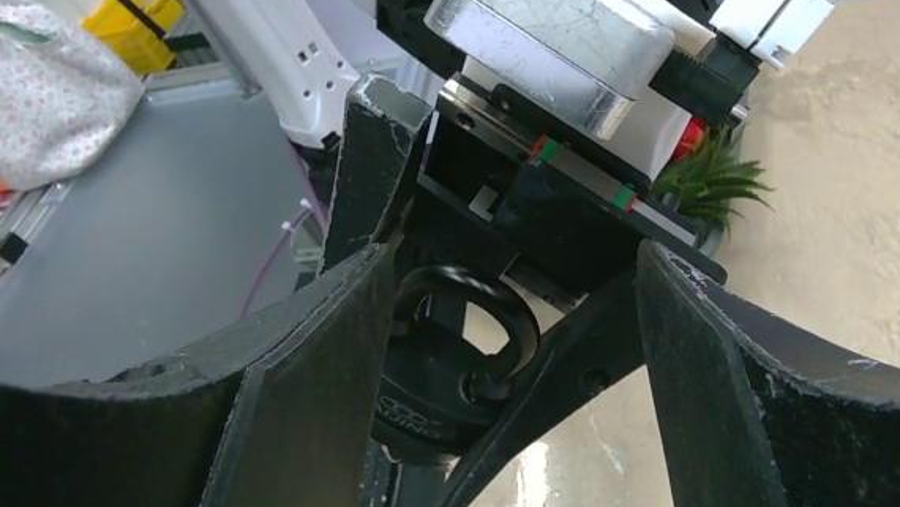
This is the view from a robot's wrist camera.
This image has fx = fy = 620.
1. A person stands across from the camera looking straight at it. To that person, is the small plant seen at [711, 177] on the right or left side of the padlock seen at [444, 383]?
Left
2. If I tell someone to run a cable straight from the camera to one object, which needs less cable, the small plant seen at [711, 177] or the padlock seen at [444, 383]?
The padlock
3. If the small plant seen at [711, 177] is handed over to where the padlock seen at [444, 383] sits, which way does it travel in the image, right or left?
Left
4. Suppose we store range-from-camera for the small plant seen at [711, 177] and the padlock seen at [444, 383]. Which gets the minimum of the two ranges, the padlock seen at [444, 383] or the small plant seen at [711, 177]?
The padlock
